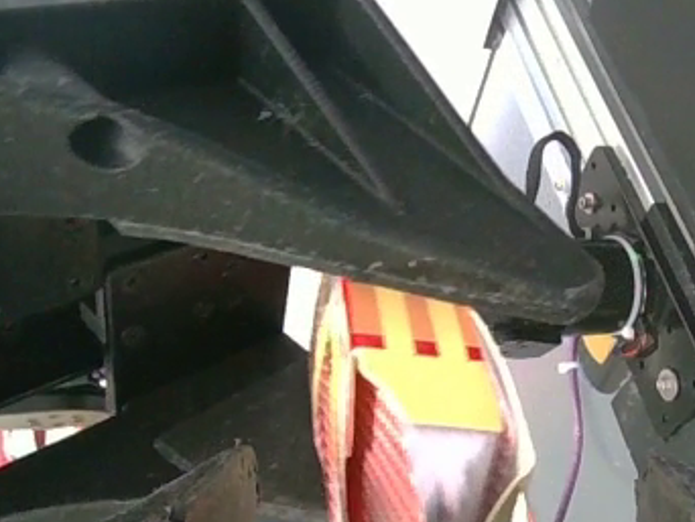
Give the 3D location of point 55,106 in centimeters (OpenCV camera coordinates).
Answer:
(-3.9, -2.0, 11.6)

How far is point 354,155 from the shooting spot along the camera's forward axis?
0.137 meters

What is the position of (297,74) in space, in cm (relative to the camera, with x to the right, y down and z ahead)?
(-0.8, -3.1, 14.3)

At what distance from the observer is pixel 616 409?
21.07 inches

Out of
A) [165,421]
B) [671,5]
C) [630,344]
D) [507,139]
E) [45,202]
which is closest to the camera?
[45,202]

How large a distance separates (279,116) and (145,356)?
70 mm

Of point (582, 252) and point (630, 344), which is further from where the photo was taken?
point (630, 344)

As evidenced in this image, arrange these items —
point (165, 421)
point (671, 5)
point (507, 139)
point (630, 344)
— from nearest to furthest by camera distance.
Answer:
point (165, 421), point (671, 5), point (630, 344), point (507, 139)

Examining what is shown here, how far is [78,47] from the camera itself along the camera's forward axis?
0.134 m

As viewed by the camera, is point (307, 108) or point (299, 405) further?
point (299, 405)

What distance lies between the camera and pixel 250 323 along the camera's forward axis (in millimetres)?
203

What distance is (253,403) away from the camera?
19.2 centimetres

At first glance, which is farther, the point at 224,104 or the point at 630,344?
the point at 630,344

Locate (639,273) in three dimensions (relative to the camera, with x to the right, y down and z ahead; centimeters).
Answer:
(18.2, 0.7, 48.2)

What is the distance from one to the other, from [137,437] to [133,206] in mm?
75

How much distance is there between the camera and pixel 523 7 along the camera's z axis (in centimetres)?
67.4

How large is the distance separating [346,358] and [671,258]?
399 millimetres

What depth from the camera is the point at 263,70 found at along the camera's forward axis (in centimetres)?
14.9

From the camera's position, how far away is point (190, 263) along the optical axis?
18.1 cm

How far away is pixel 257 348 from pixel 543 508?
20.49 inches

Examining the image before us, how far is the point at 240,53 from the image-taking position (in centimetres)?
15.2

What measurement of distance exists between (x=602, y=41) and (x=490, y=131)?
0.690ft

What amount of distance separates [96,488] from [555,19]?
0.547 m
